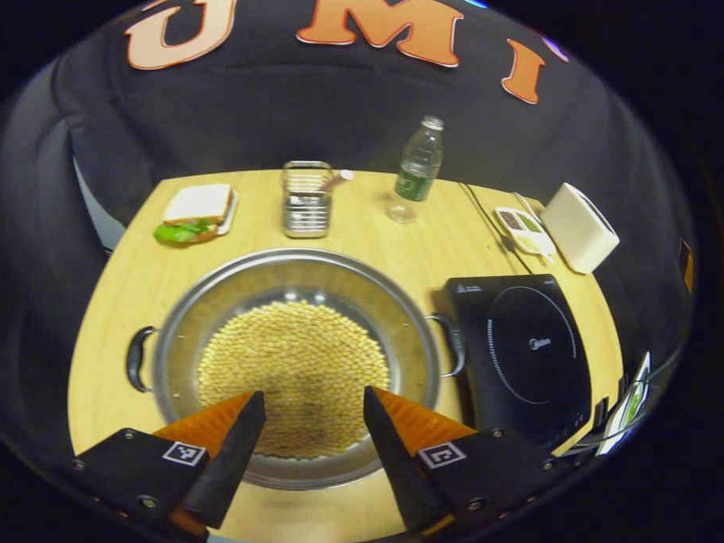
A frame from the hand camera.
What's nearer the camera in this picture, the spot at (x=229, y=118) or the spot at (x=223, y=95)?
the spot at (x=223, y=95)
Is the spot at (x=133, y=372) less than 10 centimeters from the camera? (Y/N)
N
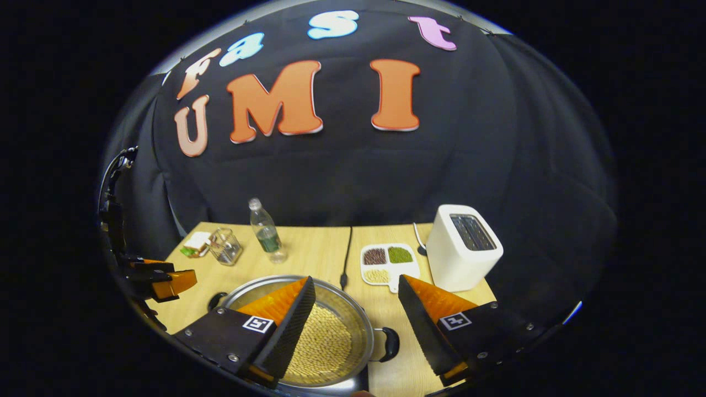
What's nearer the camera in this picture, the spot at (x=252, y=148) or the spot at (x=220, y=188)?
the spot at (x=252, y=148)
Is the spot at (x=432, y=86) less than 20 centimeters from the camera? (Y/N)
N
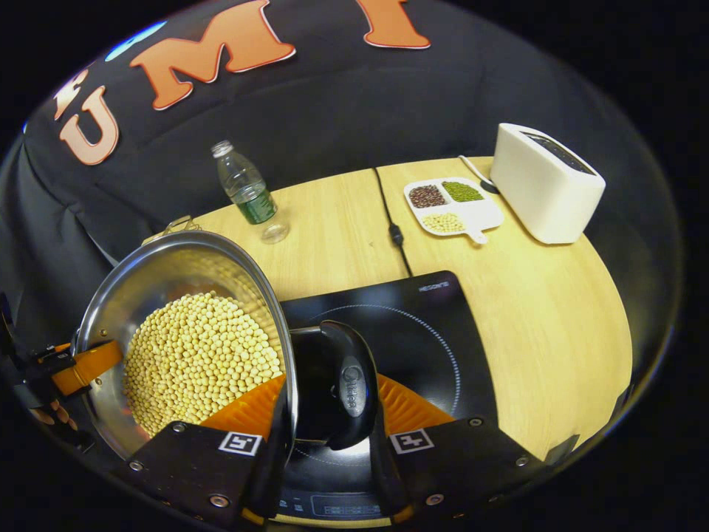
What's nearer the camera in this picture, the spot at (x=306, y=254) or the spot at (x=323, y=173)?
the spot at (x=306, y=254)
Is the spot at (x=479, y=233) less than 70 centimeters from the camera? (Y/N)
Y
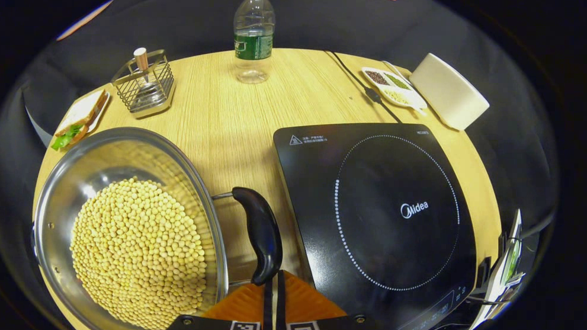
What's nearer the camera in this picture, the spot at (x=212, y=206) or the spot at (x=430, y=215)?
the spot at (x=212, y=206)
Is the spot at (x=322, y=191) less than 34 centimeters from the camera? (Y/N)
Y
